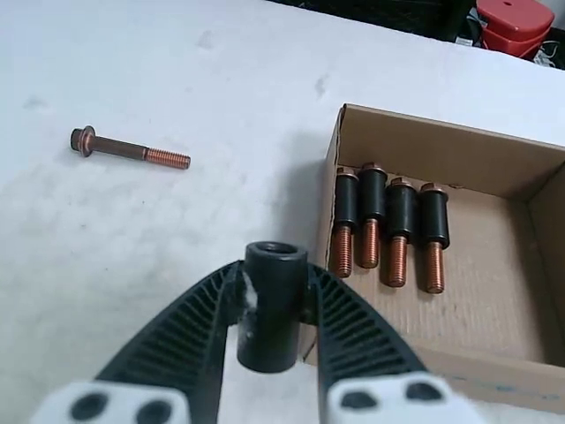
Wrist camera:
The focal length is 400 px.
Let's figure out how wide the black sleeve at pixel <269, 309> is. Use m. Approx. 0.019 metres.
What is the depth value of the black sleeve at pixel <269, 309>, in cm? Approx. 12.3 centimetres.
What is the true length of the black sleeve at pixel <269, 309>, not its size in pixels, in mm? Approx. 42 millimetres.
